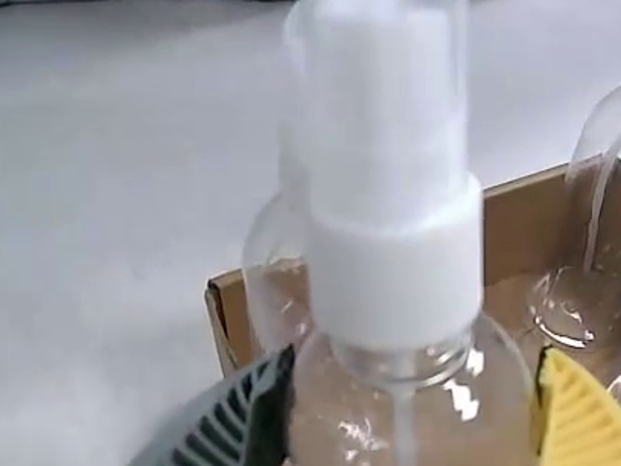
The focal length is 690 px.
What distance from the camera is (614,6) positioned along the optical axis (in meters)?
0.395

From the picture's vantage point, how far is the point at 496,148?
31.3 cm

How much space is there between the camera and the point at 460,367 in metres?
0.102

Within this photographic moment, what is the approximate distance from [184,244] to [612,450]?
202 mm

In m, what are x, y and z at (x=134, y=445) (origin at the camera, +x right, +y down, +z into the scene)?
(-0.055, 0.067, 0.220)

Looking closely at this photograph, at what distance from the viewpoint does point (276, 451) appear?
10.4 cm

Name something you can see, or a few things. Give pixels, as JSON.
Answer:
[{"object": "clear spray bottle", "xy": [404, 451]}]

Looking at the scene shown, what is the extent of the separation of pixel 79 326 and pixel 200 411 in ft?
0.523

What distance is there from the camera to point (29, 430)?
22.2cm

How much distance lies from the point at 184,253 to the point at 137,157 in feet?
0.183

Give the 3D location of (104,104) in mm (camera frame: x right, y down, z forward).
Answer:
(-90, -56, 316)

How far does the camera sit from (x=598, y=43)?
1.226ft

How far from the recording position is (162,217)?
0.278 meters

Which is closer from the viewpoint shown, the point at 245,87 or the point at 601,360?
the point at 601,360

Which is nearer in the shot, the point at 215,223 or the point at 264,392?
the point at 264,392

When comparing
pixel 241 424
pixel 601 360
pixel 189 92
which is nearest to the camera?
pixel 241 424

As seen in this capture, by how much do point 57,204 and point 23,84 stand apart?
7.5 cm

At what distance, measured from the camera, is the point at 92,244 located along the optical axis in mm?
267
